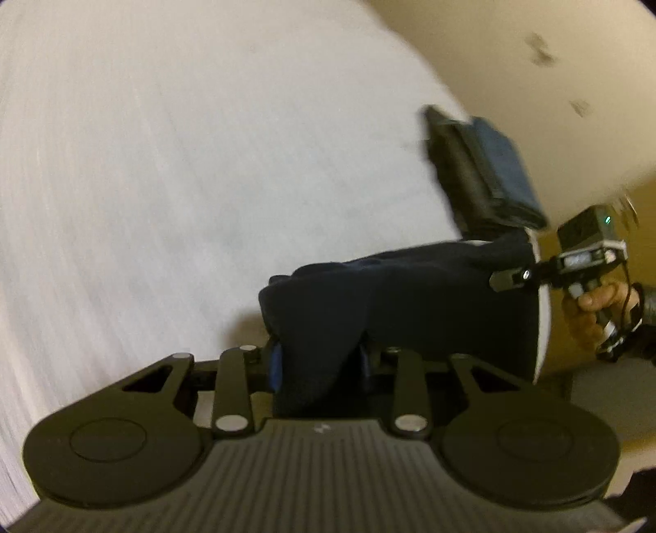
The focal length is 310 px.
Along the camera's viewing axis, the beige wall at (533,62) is 99.9 cm out.
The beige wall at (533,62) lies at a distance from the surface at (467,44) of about 37.2 cm.
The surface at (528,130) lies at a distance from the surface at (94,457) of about 177.9 cm.
